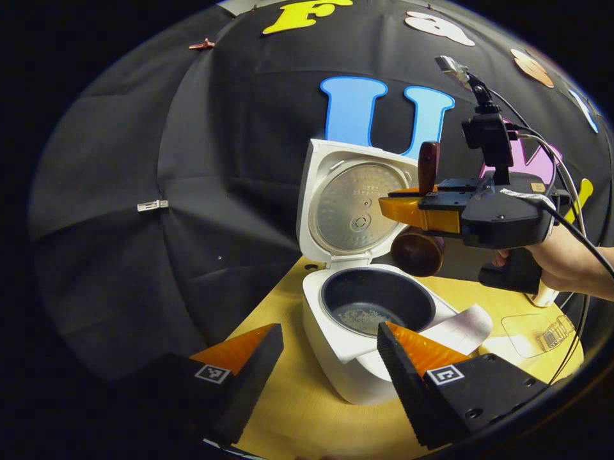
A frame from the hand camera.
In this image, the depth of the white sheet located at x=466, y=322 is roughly 180 millimetres.
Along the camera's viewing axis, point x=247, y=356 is 90 millimetres out.
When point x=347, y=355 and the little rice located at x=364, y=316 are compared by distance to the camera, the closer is point x=347, y=355.
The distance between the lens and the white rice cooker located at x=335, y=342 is 216 millimetres.
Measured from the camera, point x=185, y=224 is 587 millimetres away.
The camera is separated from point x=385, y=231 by 401 millimetres.
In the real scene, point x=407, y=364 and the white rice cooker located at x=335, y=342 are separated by 164 millimetres, point to point.
